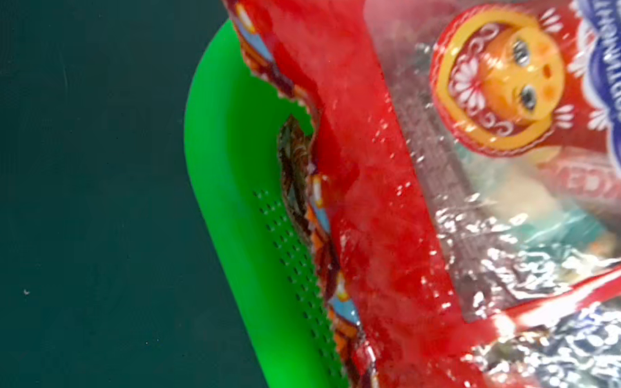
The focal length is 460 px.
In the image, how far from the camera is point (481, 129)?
123 millimetres

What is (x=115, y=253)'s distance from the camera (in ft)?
0.927

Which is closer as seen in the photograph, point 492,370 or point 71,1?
point 492,370

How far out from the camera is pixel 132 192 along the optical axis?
0.953 ft

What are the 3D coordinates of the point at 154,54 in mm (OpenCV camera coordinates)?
(-95, -83, 313)

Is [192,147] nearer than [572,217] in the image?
No

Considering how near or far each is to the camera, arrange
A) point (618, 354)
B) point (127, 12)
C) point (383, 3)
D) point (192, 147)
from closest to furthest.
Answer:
point (618, 354)
point (383, 3)
point (192, 147)
point (127, 12)

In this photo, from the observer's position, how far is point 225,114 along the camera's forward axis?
0.184 metres

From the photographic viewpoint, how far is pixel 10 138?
0.309 metres

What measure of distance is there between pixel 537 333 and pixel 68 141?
0.282m

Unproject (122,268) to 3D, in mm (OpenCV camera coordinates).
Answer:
(-100, 38, 280)

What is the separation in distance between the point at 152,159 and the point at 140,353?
0.334 feet

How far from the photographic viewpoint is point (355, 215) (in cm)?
13.0

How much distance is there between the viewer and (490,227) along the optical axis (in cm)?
11.9

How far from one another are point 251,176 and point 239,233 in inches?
0.86

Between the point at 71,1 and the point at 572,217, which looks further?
the point at 71,1

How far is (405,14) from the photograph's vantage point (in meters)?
0.135

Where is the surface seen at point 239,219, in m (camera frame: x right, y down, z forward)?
(-0.024, 0.008, 0.174)

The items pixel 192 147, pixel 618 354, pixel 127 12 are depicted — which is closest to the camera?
pixel 618 354

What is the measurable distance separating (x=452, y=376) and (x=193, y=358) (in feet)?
0.582

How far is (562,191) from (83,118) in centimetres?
28.0

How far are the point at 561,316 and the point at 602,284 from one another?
1.4 centimetres

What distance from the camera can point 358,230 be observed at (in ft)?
0.425
